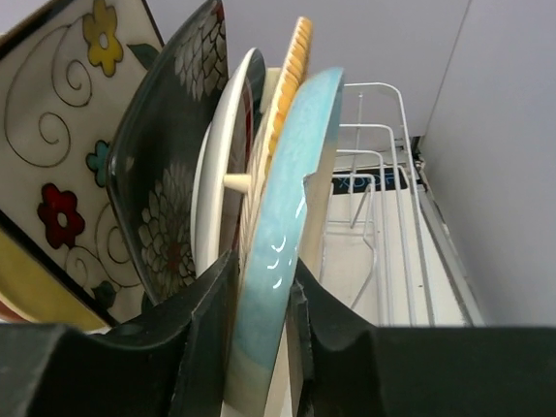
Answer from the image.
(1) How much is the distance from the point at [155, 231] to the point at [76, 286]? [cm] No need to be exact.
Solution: 6
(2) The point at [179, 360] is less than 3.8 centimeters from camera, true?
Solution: Nope
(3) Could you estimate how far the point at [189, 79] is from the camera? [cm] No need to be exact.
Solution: 27
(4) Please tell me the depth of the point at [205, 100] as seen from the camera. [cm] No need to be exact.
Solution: 31
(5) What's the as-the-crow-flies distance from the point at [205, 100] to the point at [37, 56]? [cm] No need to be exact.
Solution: 13
